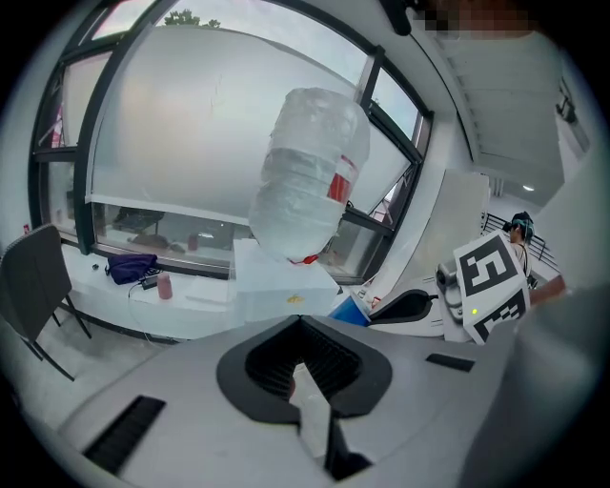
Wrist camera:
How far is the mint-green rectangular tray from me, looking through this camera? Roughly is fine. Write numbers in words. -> Not found
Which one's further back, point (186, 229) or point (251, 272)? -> Point (186, 229)
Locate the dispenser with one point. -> (281, 286)
